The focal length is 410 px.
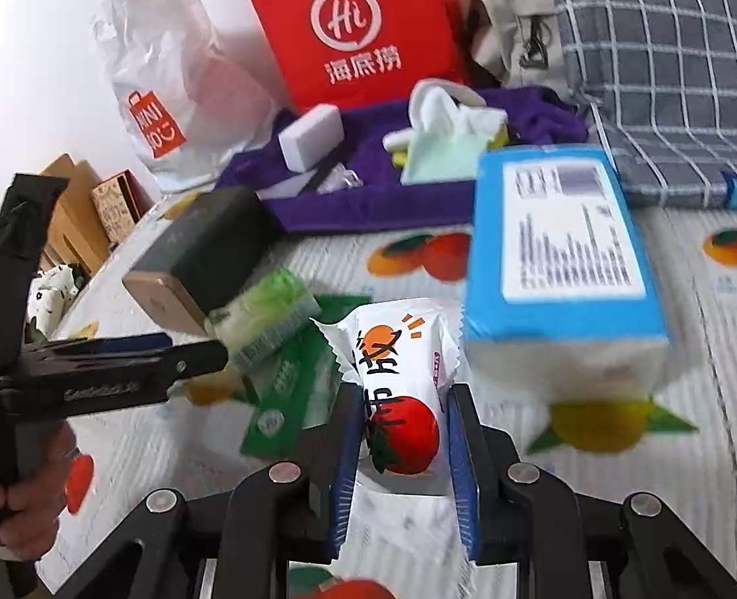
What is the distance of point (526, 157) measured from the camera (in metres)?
0.23

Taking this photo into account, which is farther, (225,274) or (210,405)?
(225,274)

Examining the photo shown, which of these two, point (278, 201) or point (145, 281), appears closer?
point (145, 281)

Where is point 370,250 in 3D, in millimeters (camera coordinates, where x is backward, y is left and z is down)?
(-313, -1, -37)

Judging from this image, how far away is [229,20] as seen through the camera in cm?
51.6

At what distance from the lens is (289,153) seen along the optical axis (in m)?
0.44

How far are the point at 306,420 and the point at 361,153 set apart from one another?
32.6cm

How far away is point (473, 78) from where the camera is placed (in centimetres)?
43.3

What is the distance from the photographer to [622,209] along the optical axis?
17.9 cm

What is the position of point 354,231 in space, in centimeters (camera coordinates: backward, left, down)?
(-33.9, 1.2, -5.7)

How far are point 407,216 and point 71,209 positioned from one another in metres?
0.95

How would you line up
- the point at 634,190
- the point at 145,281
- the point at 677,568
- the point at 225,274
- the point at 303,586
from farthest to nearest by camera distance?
1. the point at 225,274
2. the point at 145,281
3. the point at 634,190
4. the point at 303,586
5. the point at 677,568

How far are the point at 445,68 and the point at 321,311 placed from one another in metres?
0.32

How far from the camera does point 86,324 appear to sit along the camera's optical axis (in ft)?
1.32

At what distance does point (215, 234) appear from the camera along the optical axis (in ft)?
0.99

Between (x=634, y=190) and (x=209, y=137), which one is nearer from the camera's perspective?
(x=634, y=190)

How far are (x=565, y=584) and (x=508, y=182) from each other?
0.22m

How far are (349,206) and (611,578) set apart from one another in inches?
11.88

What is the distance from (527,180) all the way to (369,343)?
0.16 m

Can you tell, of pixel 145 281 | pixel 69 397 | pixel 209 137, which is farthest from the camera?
pixel 209 137

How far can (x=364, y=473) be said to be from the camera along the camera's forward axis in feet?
0.39

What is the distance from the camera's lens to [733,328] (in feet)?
0.54

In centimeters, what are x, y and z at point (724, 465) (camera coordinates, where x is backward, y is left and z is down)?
(-12.2, -16.1, 7.9)
